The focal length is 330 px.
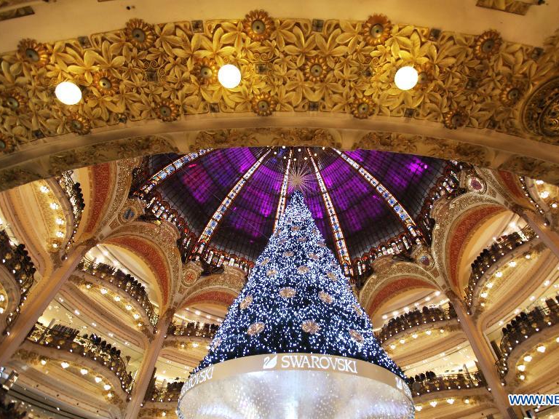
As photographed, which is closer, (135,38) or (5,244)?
(135,38)

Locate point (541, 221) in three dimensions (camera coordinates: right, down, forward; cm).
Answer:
(1022, 47, 1251)

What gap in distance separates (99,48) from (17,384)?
1452cm

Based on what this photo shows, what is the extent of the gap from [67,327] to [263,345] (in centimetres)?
1393

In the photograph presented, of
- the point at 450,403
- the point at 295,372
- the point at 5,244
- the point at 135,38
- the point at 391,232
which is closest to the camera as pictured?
the point at 135,38

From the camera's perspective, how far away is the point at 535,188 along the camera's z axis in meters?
13.1

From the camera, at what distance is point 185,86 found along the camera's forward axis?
15.1 feet

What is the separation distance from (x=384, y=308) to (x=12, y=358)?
18.0 metres

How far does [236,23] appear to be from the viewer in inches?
163

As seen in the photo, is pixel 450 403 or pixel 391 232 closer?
pixel 450 403

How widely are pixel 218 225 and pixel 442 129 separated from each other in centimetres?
1798

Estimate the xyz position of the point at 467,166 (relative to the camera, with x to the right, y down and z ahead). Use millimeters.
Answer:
(9081, -2050, 15663)

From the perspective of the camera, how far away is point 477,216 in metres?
16.4

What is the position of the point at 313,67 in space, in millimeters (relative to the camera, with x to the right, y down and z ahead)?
(456, -1888, 4417)

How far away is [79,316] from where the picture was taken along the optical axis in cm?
1629

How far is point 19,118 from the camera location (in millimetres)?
4642

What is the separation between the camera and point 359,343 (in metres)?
7.22

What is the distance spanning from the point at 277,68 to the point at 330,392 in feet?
21.9

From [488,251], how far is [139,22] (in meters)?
16.7

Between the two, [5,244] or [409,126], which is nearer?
[409,126]

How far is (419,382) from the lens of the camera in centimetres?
1533

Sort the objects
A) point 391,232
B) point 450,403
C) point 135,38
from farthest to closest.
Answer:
1. point 391,232
2. point 450,403
3. point 135,38

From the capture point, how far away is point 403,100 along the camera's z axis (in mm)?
4576
